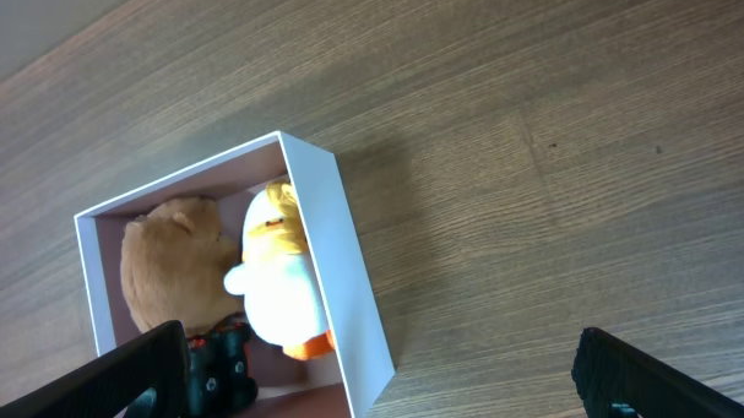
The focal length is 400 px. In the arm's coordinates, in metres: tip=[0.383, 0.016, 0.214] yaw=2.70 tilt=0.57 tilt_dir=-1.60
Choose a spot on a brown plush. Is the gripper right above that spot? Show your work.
Brown plush: pixel (178, 251)
Spot straight below the gripper: (462, 265)
Error right in the image ≈ -0.198 m
Error up in the image ≈ 0.010 m
Image right, in the arm's axes = (cos(yaw), sin(yaw)) = (cos(2.70), sin(2.70)) = (-0.904, 0.427)
Image up, in the arm's axes = (-sin(yaw), cos(yaw)) = (-0.427, -0.904)
Move = error right * image right + error up * image up = -0.198 * (-0.904, 0.427) + 0.010 * (-0.427, -0.904) = (0.175, -0.094) m
New position = tip + move = (0.383, 0.016) + (0.175, -0.094) = (0.558, -0.078) m
Length of the move = sqrt(0.175^2 + (-0.094)^2) = 0.199 m
Lined up (within 0.02 m)? 0.199 >= 0.02, so no
